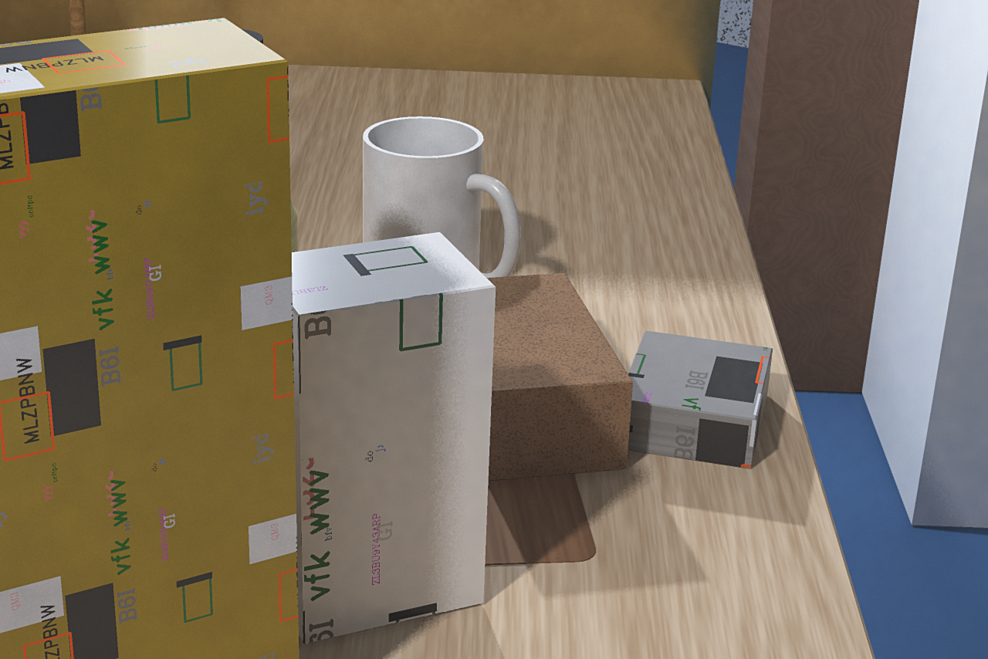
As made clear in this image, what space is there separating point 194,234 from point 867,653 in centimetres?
37.8

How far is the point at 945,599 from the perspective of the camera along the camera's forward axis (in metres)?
2.105

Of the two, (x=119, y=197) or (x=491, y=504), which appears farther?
(x=491, y=504)

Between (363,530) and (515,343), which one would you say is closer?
(363,530)

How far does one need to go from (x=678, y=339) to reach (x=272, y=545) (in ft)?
1.260

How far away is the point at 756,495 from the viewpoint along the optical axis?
0.914 metres

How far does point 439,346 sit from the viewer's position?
0.743 metres

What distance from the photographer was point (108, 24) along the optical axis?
1.535 metres

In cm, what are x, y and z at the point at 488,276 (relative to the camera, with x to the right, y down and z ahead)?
(-0.4, -3.3, 107.3)

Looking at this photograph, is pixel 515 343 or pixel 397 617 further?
pixel 515 343

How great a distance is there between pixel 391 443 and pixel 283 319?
127mm

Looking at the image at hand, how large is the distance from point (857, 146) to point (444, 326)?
5.788 feet

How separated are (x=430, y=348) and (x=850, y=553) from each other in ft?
5.085

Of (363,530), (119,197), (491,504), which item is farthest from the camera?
(491,504)

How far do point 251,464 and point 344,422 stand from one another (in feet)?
0.269

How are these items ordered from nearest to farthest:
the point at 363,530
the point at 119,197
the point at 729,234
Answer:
the point at 119,197
the point at 363,530
the point at 729,234

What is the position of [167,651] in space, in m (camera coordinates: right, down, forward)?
(-0.129, 0.127, 0.680)

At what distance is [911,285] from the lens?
2.298 meters

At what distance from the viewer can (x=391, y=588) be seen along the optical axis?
0.788m

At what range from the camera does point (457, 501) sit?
0.783 meters

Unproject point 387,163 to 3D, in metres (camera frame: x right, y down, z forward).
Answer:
(-0.065, -0.101, 1.042)

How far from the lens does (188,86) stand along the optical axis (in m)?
0.587

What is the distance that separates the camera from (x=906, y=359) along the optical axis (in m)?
2.309
